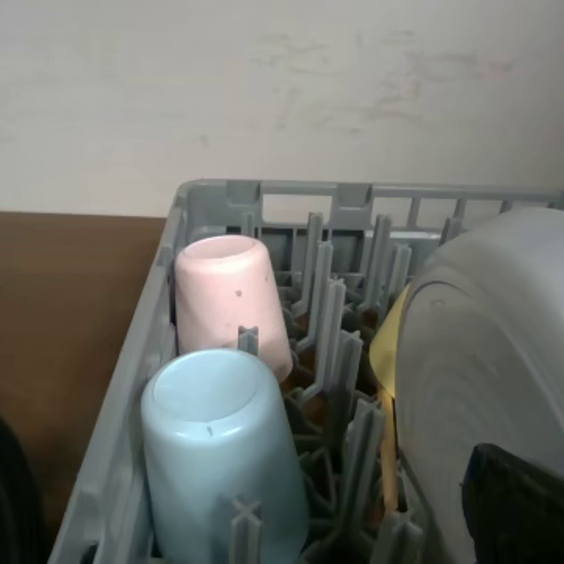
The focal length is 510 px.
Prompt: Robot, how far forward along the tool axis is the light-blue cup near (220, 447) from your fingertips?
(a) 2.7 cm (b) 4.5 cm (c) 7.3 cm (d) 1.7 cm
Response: c

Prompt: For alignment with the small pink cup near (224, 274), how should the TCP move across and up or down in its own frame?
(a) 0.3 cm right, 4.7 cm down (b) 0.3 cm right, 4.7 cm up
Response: a

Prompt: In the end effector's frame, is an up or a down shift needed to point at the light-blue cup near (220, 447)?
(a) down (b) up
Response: a

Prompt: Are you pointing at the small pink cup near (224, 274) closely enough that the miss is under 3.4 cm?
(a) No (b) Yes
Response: a

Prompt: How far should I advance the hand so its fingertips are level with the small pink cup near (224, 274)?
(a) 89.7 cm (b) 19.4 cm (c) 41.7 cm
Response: b

